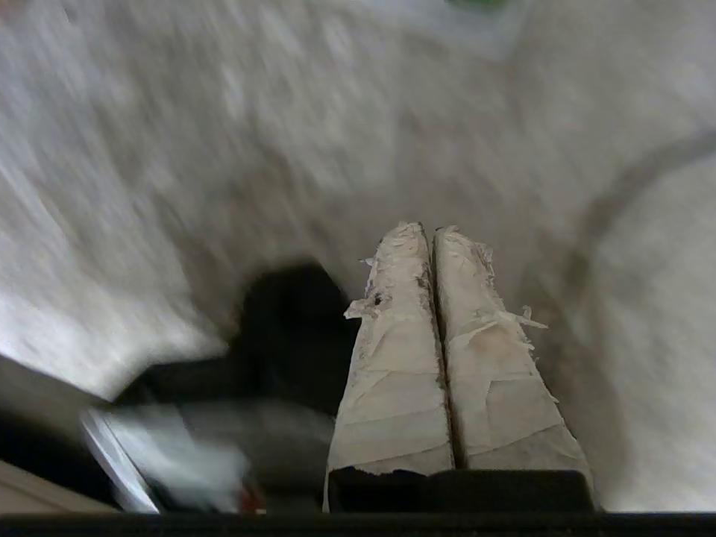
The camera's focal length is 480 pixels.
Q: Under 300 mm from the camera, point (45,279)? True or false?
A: false
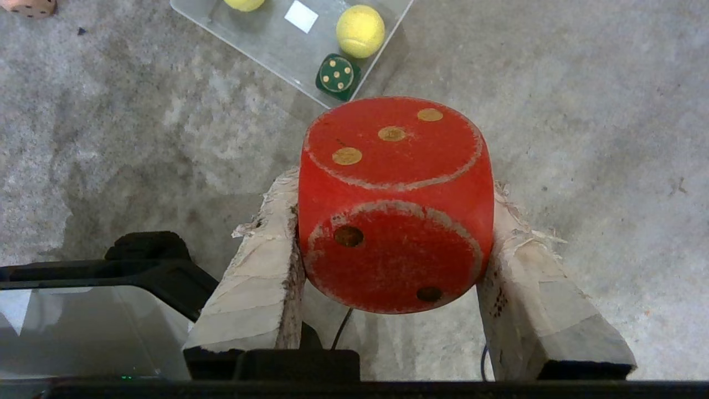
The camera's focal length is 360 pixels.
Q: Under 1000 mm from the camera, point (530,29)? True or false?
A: true
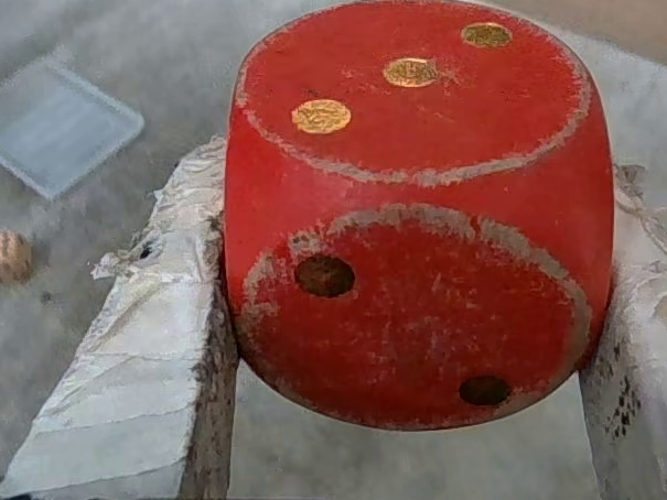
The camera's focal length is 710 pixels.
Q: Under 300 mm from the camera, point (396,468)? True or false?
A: false
